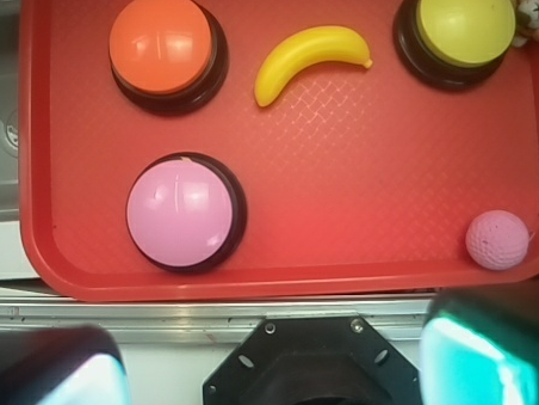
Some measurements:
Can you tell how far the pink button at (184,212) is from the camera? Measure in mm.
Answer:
253
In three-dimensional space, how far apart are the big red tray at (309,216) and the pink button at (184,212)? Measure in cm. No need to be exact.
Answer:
9
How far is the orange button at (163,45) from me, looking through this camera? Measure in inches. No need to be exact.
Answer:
10
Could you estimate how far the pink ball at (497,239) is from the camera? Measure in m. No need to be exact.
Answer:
0.26
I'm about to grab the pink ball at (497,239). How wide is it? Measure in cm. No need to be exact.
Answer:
4
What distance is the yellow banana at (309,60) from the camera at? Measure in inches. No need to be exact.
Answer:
11
